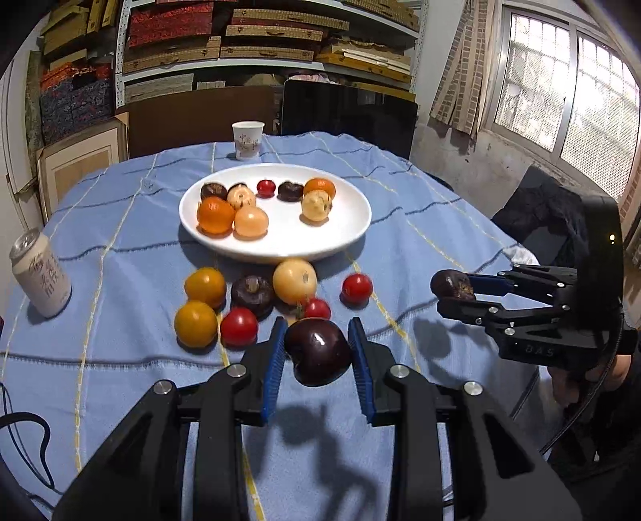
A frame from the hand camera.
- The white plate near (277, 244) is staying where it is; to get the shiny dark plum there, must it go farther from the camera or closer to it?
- farther
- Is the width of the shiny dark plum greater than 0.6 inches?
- yes
